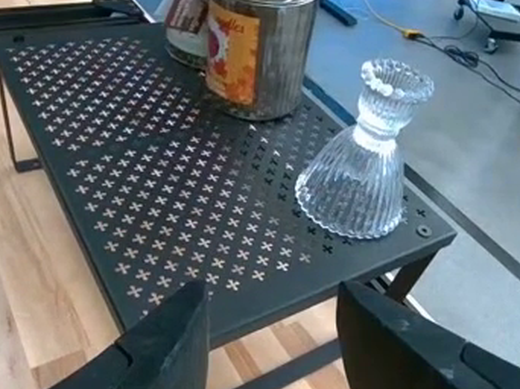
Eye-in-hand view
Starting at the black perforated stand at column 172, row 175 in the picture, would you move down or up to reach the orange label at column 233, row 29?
up

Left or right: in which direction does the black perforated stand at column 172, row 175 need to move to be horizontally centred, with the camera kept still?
right

